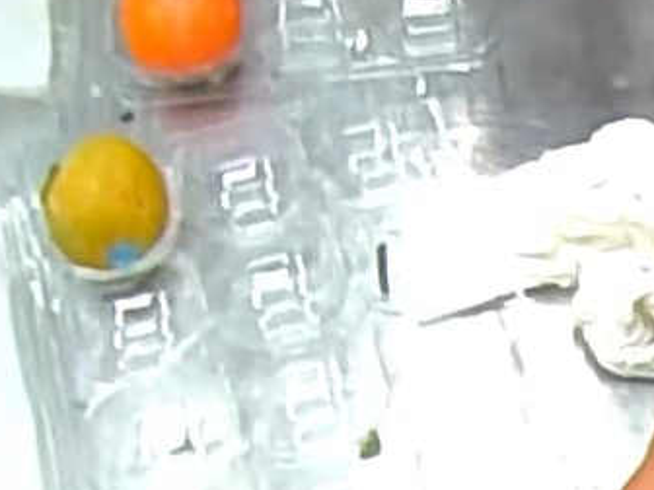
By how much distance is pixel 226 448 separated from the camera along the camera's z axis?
522 mm

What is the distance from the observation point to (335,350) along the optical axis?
0.543 metres

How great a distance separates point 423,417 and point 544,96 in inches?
6.59

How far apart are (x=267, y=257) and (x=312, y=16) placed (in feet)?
0.474

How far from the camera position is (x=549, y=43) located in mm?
633

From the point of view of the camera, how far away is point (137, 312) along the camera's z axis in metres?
0.568

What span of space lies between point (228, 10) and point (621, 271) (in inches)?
8.23

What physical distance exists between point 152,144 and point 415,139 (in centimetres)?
11.6

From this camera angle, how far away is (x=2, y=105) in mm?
629

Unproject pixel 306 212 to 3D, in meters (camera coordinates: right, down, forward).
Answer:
(-0.008, -0.013, 0.565)

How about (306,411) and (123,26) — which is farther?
(123,26)

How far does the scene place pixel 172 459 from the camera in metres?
0.523

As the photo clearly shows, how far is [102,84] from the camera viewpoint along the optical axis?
2.056 ft

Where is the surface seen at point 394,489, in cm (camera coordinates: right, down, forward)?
(2.5, 9.0, 51.3)

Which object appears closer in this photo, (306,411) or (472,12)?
(306,411)

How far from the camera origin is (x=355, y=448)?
0.518m

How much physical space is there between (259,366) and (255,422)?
0.024 m

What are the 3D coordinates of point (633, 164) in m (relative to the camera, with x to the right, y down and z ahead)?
(0.127, -0.034, 0.572)

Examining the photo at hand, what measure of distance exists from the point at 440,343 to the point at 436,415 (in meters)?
0.031

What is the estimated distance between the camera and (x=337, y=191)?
0.569 meters

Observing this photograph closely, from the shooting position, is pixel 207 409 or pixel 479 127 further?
pixel 479 127
